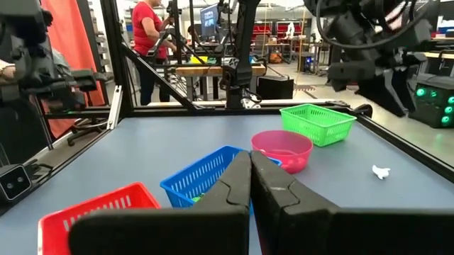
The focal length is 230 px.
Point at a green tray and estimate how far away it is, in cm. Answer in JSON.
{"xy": [313, 114], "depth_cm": 64.8}
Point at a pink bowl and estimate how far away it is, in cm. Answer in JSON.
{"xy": [282, 145], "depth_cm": 50.5}
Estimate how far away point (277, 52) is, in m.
4.25
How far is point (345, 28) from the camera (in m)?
0.41
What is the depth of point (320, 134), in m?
0.51
